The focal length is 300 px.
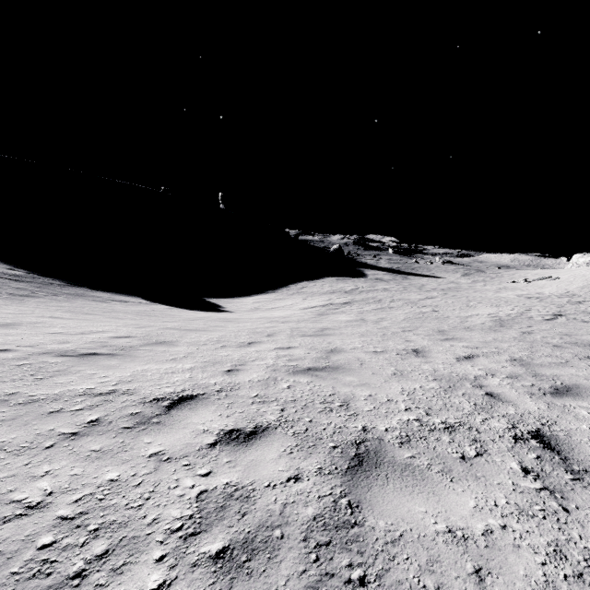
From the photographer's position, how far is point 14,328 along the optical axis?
7.23 m

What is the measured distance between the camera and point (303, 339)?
8.45m

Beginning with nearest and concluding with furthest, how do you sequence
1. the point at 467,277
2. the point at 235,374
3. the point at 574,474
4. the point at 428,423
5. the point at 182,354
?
the point at 574,474 < the point at 428,423 < the point at 235,374 < the point at 182,354 < the point at 467,277

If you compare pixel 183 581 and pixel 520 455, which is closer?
pixel 183 581

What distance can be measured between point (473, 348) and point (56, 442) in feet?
28.6

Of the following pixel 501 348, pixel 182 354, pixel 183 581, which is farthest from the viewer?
pixel 501 348

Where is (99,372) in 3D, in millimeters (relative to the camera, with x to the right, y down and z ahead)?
(-3012, 1198, 4535)

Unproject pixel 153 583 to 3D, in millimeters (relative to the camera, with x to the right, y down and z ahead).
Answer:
(-709, 1443, 1478)

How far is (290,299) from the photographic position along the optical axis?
29.4 meters

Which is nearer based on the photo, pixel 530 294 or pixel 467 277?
pixel 530 294

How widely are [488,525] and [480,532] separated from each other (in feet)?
0.37

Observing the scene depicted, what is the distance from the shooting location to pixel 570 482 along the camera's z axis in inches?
100

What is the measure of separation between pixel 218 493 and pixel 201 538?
0.37 m

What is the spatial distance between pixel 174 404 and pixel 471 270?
72924mm

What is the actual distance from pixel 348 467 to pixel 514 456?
1743 millimetres

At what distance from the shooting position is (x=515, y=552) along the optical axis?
5.95 ft

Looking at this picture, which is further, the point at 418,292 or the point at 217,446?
the point at 418,292

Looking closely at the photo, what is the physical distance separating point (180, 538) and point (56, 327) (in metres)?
8.52

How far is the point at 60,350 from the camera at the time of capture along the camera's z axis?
5.52 meters

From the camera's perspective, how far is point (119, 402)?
3391 mm

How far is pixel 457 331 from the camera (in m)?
10.5

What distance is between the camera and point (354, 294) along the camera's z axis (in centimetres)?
3044

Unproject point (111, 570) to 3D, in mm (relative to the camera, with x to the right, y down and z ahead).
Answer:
(-950, 1422, 1524)
